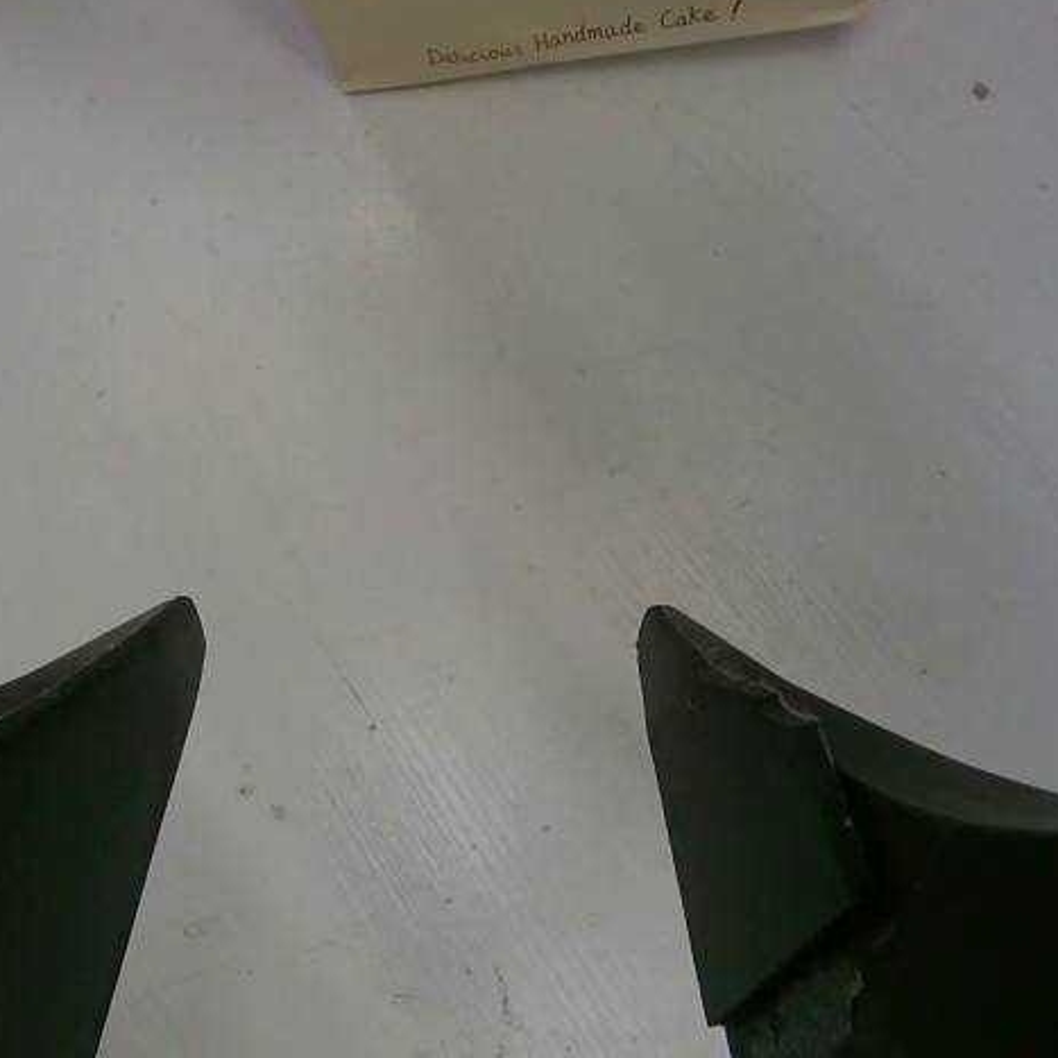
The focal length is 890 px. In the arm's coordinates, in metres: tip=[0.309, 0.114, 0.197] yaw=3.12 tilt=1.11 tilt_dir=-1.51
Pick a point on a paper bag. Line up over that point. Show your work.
Paper bag: pixel (397, 28)
Going straight down, the gripper lands at: (523, 680)
Error right in the image ≈ -0.042 m
Error up in the image ≈ 0.249 m
Image right, in the arm's axes = (cos(yaw), sin(yaw)) = (cos(3.12), sin(3.12)) = (-1.000, 0.022)
Image up, in the arm's axes = (-sin(yaw), cos(yaw)) = (-0.022, -1.000)
Move = error right * image right + error up * image up = -0.042 * (-1.000, 0.022) + 0.249 * (-0.022, -1.000) = (0.037, -0.250) m
Goal = tip + move = (0.309, 0.114) + (0.037, -0.250) = (0.346, -0.136) m
Length of the move = sqrt(0.037^2 + (-0.250)^2) = 0.253 m
Lined up before moving (within 0.02 m)? 0.253 >= 0.02, so no
